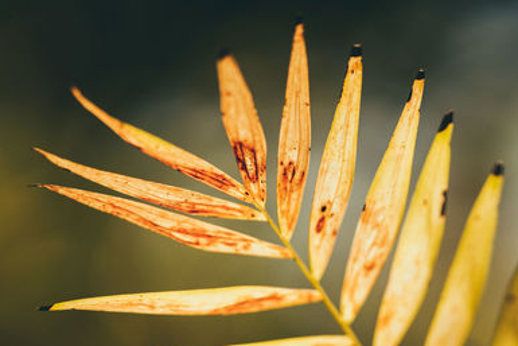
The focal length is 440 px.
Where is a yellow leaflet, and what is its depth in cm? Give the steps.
Position in the image: (194, 302)
Opposite edges: (41, 310), (320, 296)
Apparent span = √((320 − 41)² + (310 − 296)²) = 279 px
Physical span ≈ 10.5 cm
Depth = focal length × physical span / apparent span = 440 × 10.5 / 279 = 16.6 cm
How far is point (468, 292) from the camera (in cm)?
14.8
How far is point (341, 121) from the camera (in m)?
0.174
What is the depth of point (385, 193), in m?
0.168
